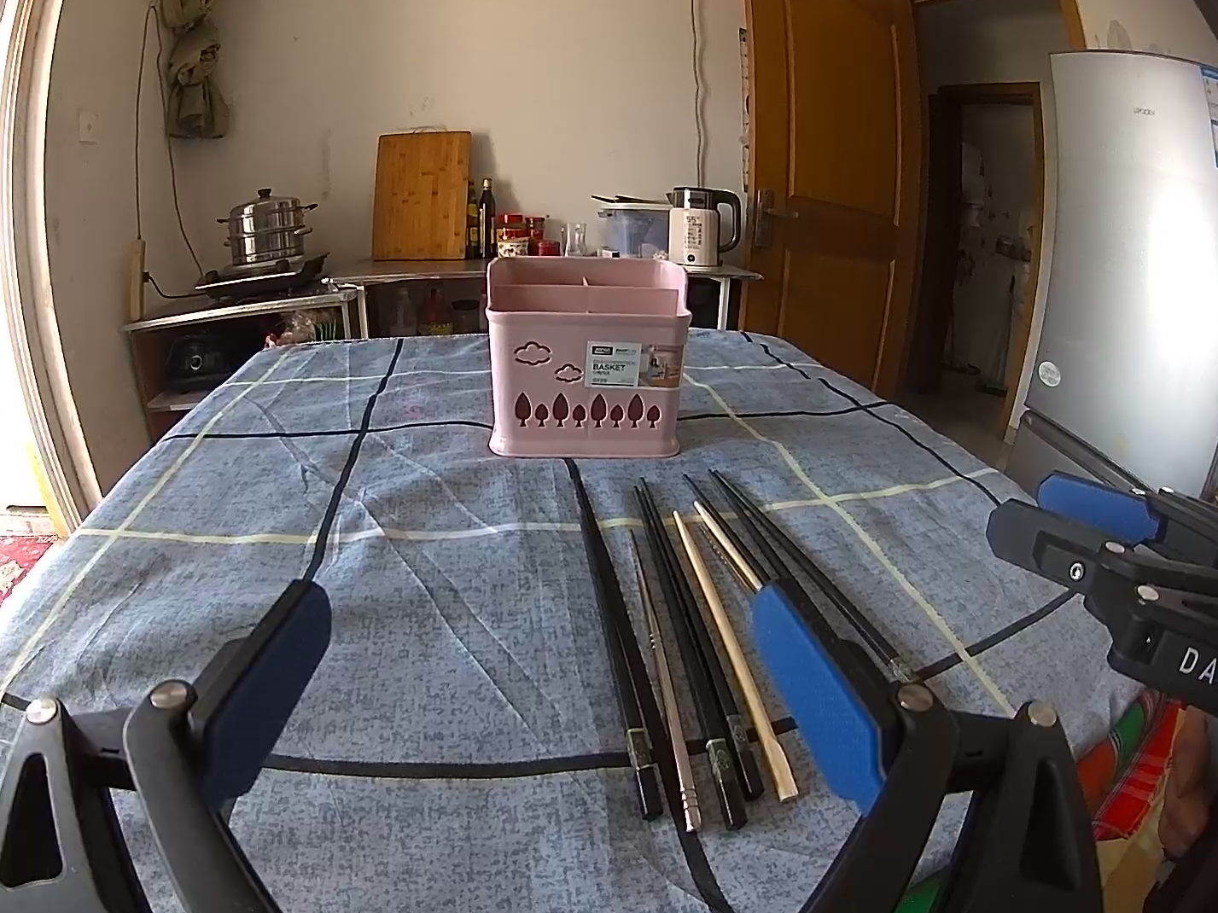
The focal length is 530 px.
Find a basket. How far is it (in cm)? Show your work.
Location: (586, 338)
Endpoints: (491, 356), (682, 359)
Apparent size = √((682 − 491)² + (359 − 356)²) = 191 px
Physical size ≈ 13.7 cm
Depth = focal length × physical size ÷ apparent size = 530 × 13.7 ÷ 191 = 38.0 cm
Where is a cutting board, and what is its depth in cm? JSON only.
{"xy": [420, 168], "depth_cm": 150.9}
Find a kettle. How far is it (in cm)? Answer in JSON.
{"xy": [696, 223], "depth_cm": 130.0}
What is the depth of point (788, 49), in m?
1.174
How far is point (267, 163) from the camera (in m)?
1.445
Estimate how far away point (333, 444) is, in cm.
40.0
